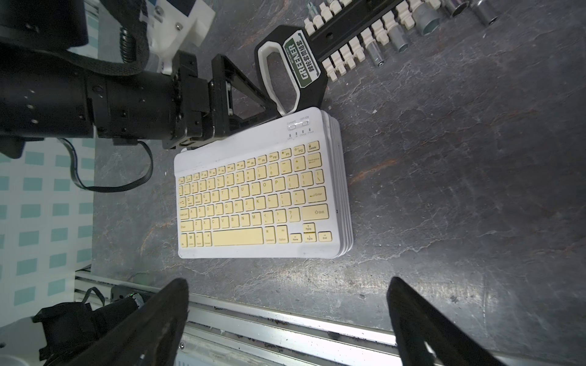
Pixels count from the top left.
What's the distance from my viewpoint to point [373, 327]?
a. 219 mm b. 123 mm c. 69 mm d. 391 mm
a. 219 mm
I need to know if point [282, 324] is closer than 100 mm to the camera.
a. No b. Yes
a. No
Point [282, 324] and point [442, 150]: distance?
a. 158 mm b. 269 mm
b. 269 mm
